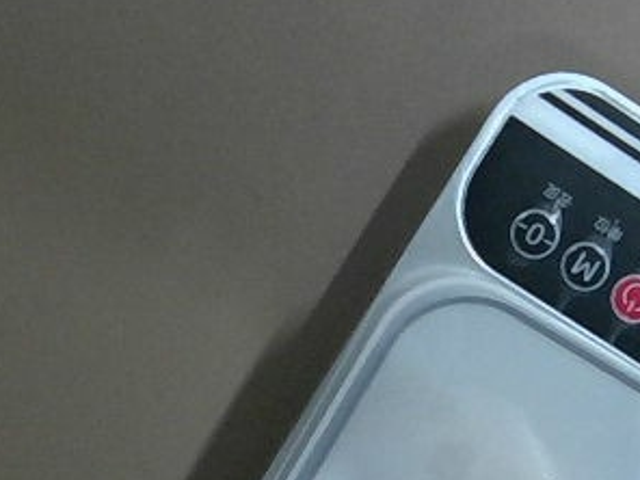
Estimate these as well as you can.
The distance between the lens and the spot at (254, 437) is 25.2 cm.
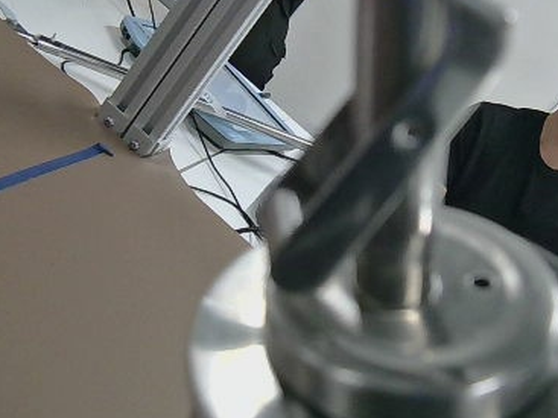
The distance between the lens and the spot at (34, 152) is 57.7 cm.
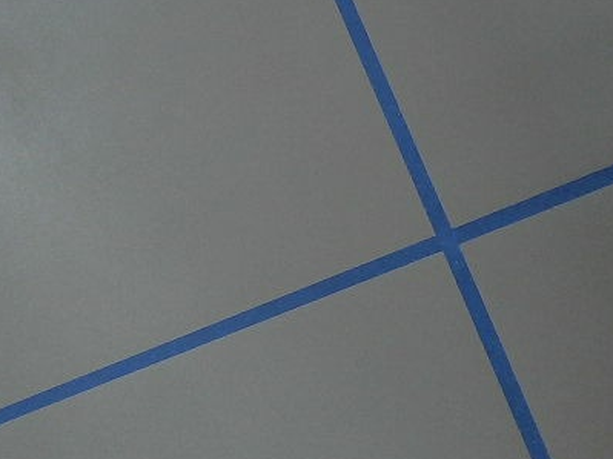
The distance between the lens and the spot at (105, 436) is 47.3 cm.
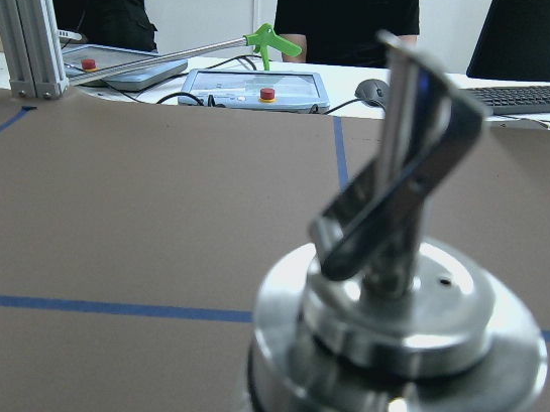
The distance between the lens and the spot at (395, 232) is 7.0 cm.
